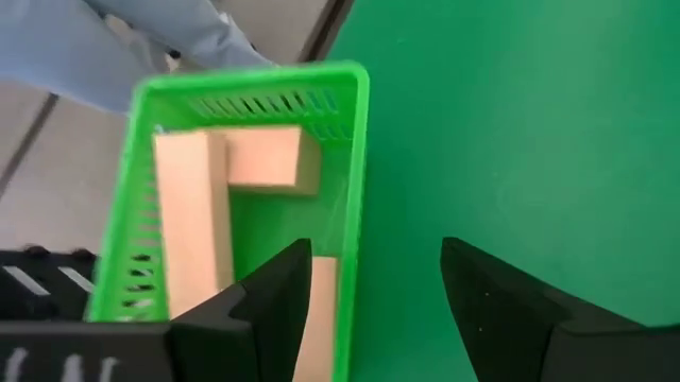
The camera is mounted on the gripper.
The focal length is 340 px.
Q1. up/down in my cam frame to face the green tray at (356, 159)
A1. up

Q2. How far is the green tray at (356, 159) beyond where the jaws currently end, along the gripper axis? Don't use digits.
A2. four centimetres

